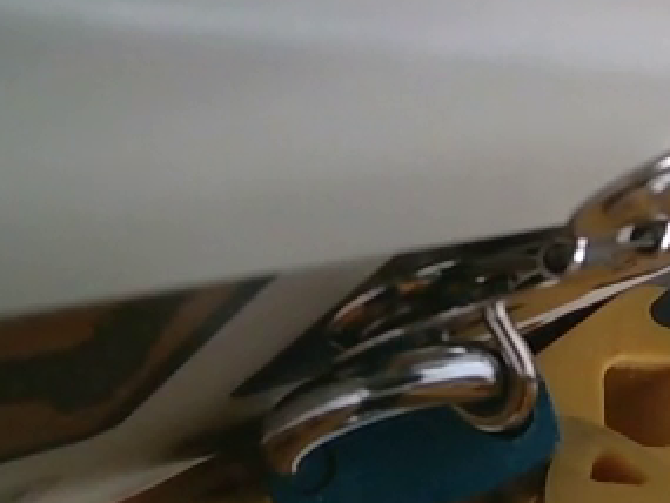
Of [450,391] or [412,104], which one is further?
[450,391]

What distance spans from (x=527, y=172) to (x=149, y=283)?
25 mm

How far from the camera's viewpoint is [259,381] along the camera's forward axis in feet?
0.24

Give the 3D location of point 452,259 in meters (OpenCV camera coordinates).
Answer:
(0.008, 0.000, 0.065)

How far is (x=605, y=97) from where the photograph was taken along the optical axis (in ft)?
0.18

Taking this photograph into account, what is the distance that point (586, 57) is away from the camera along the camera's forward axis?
0.05 m

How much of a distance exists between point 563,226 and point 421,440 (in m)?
0.02

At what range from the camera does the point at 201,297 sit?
54mm

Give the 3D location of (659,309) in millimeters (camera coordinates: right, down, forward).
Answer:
(40, 7, 111)

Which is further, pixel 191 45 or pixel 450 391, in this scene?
pixel 450 391

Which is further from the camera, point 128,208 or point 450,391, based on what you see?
point 450,391

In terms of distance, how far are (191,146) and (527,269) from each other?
0.04m

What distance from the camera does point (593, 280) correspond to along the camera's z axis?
82 millimetres

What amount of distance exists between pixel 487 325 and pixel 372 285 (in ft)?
0.05

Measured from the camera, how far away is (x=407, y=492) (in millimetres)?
78

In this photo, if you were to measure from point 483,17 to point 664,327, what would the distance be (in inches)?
2.88

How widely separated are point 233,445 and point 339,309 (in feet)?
0.09

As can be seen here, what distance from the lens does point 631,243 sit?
3.12 inches

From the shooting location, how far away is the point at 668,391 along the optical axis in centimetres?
10.7

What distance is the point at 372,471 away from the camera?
0.08m

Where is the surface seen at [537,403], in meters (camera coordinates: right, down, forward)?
(0.018, 0.013, 0.080)
